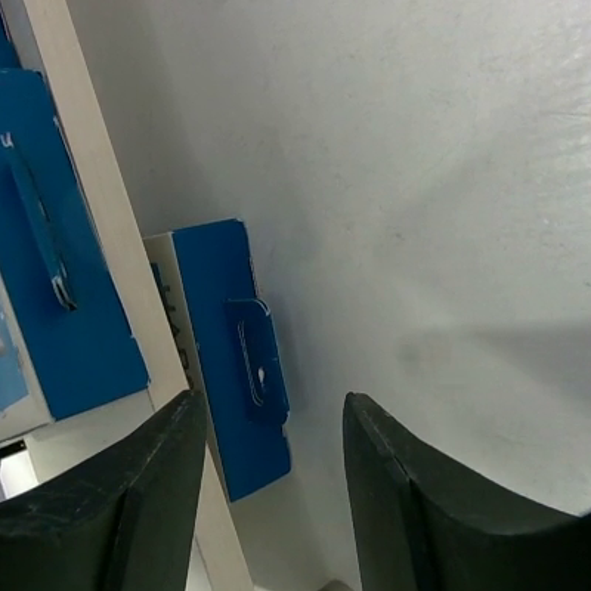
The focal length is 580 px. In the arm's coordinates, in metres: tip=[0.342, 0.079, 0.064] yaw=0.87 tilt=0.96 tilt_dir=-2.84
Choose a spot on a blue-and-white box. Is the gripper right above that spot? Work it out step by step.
Blue-and-white box: at (223, 328)
Where the gripper would land: (407, 332)
Gap right in the picture ≈ -0.075 m
Gap up in the picture ≈ -0.020 m
Picture right, in the arm's axes = (cos(yaw), sin(yaw)) = (cos(0.87), sin(0.87)) = (0.645, 0.764)
Picture up, in the arm's axes = (-sin(yaw), cos(yaw)) = (-0.764, 0.645)
Move = gap right * picture right + gap up * picture up = -0.075 * (0.645, 0.764) + (-0.020) * (-0.764, 0.645) = (-0.033, -0.070) m
New position = tip + move = (0.342, 0.079) + (-0.033, -0.070) = (0.309, 0.009) m
Length of the move = sqrt((-0.033)^2 + (-0.070)^2) = 0.077 m
Lined up (within 0.02 m)? 0.077 >= 0.02, so no
